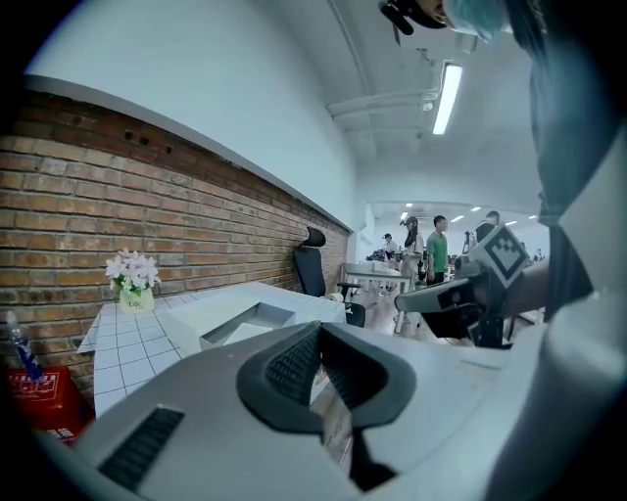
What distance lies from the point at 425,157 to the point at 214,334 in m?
3.911

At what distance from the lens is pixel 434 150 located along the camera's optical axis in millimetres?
2179

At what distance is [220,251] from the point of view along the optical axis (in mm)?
716

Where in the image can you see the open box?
(241, 323)

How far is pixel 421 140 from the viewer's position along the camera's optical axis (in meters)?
1.915

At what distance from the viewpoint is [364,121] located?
1.835 m

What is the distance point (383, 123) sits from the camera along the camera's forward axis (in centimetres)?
178.1

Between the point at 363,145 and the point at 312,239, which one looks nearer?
the point at 312,239

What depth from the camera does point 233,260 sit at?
79.2 centimetres

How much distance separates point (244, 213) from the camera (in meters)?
0.835

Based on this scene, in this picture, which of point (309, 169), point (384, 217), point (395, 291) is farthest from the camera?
point (384, 217)

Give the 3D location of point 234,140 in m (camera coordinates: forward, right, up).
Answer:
(0.564, -0.387, 0.530)

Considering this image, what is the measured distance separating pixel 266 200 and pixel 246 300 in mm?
772

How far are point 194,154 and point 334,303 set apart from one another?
3.221 ft

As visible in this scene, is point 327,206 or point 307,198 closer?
point 307,198

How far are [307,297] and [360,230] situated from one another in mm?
2686

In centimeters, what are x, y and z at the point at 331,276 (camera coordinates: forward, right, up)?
(233.2, 26.3, -41.9)

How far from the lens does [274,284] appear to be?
1.125m
